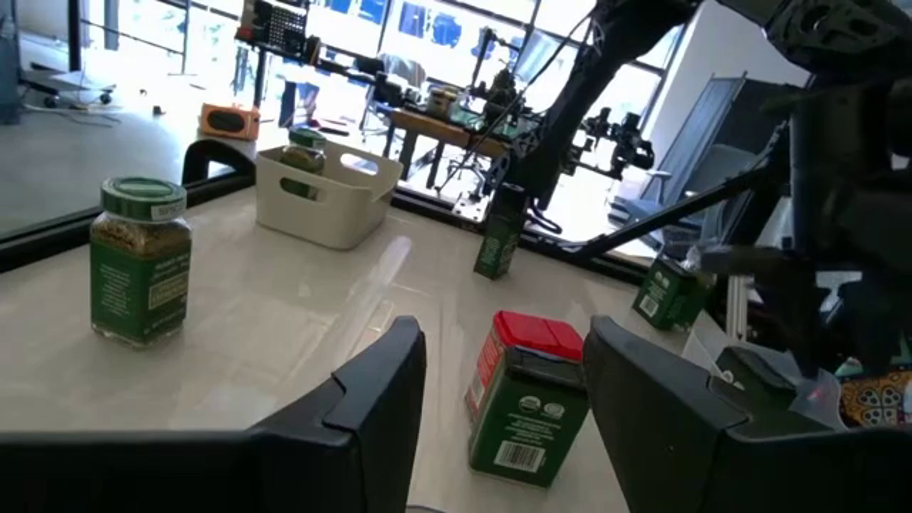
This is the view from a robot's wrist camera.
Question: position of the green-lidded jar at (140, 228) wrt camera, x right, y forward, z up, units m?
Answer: (-0.222, 0.318, 0.023)

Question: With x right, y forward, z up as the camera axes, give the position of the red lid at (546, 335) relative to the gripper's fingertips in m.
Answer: (0.051, 0.217, -0.033)

